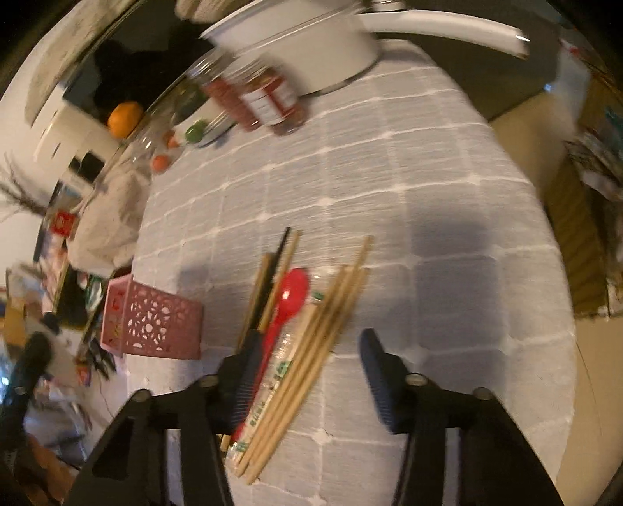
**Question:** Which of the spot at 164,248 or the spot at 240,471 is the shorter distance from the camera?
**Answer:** spot at 240,471

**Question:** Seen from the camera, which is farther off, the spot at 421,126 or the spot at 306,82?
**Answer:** spot at 306,82

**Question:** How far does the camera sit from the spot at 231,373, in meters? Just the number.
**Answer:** 0.082

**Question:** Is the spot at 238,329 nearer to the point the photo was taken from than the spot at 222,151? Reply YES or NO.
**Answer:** YES

